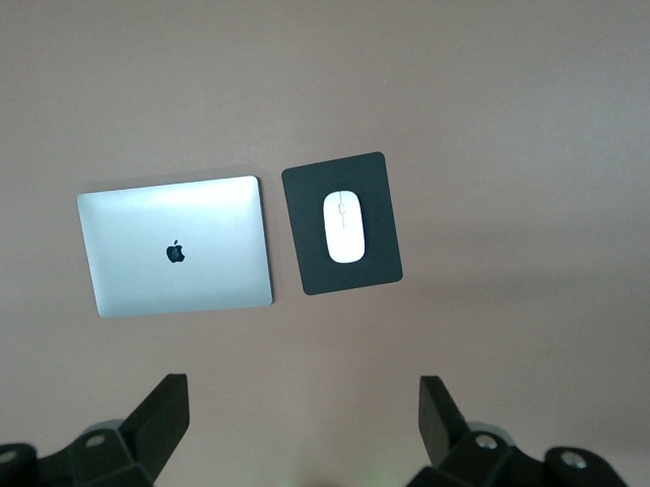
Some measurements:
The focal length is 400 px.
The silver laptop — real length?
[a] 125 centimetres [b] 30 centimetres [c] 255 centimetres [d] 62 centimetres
[b] 30 centimetres

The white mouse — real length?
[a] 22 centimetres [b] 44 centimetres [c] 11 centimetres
[c] 11 centimetres

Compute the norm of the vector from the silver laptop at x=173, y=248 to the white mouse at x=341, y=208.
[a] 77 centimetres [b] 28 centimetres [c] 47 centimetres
[b] 28 centimetres

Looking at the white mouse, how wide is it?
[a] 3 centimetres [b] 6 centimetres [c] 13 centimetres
[b] 6 centimetres

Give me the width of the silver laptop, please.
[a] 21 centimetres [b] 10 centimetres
[a] 21 centimetres

